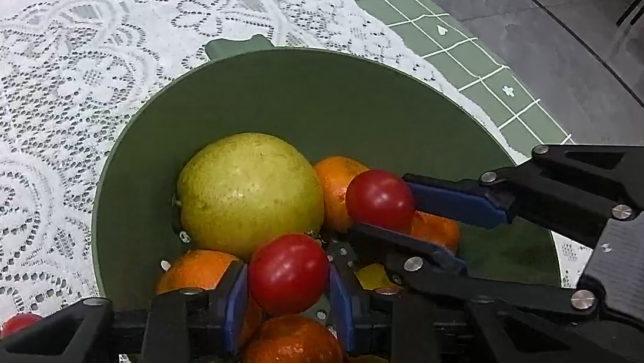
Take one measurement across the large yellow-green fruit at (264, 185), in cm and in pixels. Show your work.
Physical size ≈ 6.6 cm
Edge pixels: (180, 220), (312, 166)
Size in the image = sqrt((312 - 180)^2 + (220 - 166)^2) = 143 px
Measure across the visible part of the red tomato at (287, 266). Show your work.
Physical size ≈ 2.7 cm
Edge pixels: (283, 235), (293, 313)
Size in the image = sqrt((293 - 283)^2 + (313 - 235)^2) = 79 px
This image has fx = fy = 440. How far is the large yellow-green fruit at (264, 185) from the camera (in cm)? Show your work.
Depth = focal length * physical size / size in the image = 440 * 6.6 / 143 = 20.3 cm
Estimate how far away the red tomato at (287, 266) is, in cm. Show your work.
Depth = focal length * physical size / size in the image = 440 * 2.7 / 79 = 15.0 cm
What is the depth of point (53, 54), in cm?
28.8
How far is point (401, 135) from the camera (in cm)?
23.8
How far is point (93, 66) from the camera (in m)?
0.288
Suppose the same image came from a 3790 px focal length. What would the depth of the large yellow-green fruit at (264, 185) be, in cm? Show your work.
Depth = focal length * physical size / size in the image = 3790 * 6.6 / 143 = 174.9 cm
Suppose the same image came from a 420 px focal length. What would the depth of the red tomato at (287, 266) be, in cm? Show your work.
Depth = focal length * physical size / size in the image = 420 * 2.7 / 79 = 14.4 cm
